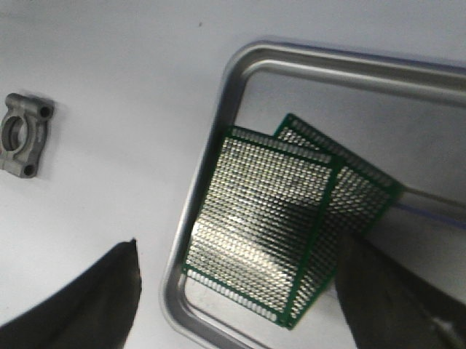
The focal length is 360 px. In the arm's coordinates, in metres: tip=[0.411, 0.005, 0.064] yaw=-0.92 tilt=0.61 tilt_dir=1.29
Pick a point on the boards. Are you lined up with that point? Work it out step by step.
Boards: pixel (240, 250)
Spot straight below the gripper: (285, 246)
Error right in the image: about -0.024 m
Error up in the image: about -0.003 m
Image right, in the arm's axes = (cos(yaw), sin(yaw)) = (cos(-0.92), sin(-0.92)) = (0.606, -0.796)
Image up, in the arm's axes = (-sin(yaw), cos(yaw)) = (0.796, 0.606)
Move = error right * image right + error up * image up = -0.024 * (0.606, -0.796) + (-0.003) * (0.796, 0.606) = (-0.017, 0.017) m
New position = tip + move = (0.411, 0.005) + (-0.017, 0.017) = (0.394, 0.022) m
Distance to move = sqrt((-0.017)^2 + 0.017^2) = 0.024 m
Lined up (within 0.02 m)? 0.024 >= 0.02, so no
